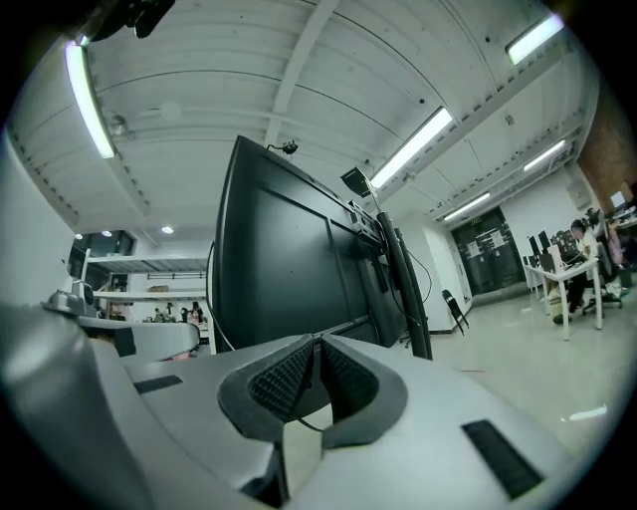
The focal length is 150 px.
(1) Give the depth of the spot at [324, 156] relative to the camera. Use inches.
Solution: The spot at [324, 156] sits about 67.2in away.
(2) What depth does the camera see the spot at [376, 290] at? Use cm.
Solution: 49.5cm, roughly.
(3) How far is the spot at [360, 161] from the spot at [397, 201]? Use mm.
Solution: Roughly 1470mm in a straight line.
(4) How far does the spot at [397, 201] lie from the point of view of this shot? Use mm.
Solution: Close to 2827mm.
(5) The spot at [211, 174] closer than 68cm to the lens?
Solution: no
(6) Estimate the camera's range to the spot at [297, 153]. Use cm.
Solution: It's about 160.5cm away.
